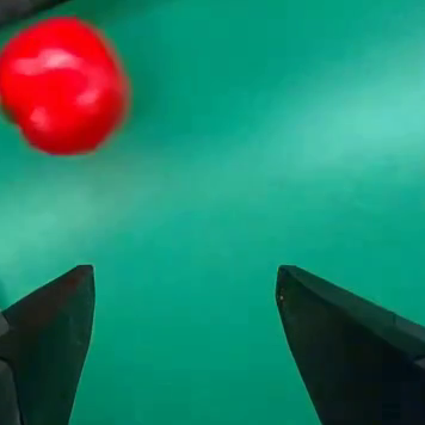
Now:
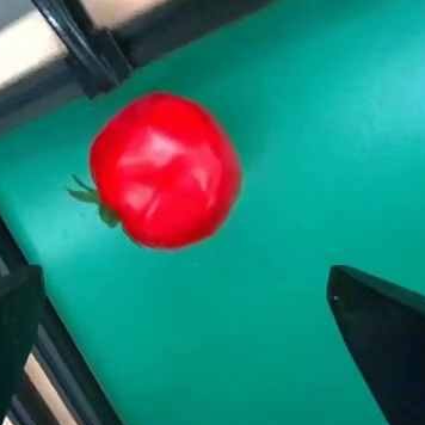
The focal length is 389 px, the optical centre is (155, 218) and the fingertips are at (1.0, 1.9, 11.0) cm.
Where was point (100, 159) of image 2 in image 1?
[4, 67]
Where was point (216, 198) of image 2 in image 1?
[103, 108]
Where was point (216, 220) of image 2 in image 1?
[104, 130]
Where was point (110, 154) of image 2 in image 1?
[11, 60]
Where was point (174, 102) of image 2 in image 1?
[72, 23]
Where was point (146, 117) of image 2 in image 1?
[44, 32]
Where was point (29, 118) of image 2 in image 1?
out of view
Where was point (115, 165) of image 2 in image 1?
[14, 69]
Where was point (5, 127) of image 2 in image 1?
out of view
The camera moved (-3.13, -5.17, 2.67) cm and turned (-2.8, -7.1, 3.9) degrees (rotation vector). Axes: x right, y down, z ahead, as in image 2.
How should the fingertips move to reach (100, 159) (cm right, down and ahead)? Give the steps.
In image 1: (4, 67)
Lens distortion: small
With the camera's turn undone = (4, 67) rotated by (2.8, 7.1, -3.9) degrees = (45, 60)
Disparity in y = 60 - 159 = -99 px
Pixels from centre = 60 - 218 = -158 px
Depth = (focal length × move down - pixels from centre × move ahead) / disparity = (389 × (-5.17) - (-158) × 2.67) / (-99) = (-2011.13 - (-421.86)) / (-99) = -1589.27 / (-99) = 16.1 cm
Right of the camera = (x - centre x) × depth / focal length = (100 - 155) × 16.1 / 389 = -2.3 cm
Down from the camera = (y - centre y) × depth / focal length = (159 - 218) × 16.1 / 389 = -2.4 cm
From the fingertips = (right, down, depth) - fingertips = (-2.3, -2.4, 16.1) - (1.0, 1.9, 11.0) = (-3.3, -4.3, 5.1) cm
Between the fingers? no
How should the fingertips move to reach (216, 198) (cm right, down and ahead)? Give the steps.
In image 1: (103, 108)
Lens distortion: small
With the camera's turn undone = (103, 108) rotated by (2.8, 7.1, -3.9) degrees = (143, 91)
Disparity in y = 91 - 198 = -107 px
Pixels from centre = 91 - 218 = -127 px
Depth = (focal length × move down - pixels from centre × move ahead) / disparity = (389 × (-5.17) - (-127) × 2.67) / (-107) = (-2011.13 - (-339.09)) / (-107) = -1672.04 / (-107) = 15.6 cm
Right of the camera = (x - centre x) × depth / focal length = (216 - 155) × 15.6 / 389 = 2.4 cm
Down from the camera = (y - centre y) × depth / focal length = (198 - 218) × 15.6 / 389 = -0.8 cm
From the fingertips = (right, down, depth) - fingertips = (2.4, -0.8, 15.6) - (1.0, 1.9, 11.0) = (1.4, -2.7, 4.6) cm
Between the fingers? no
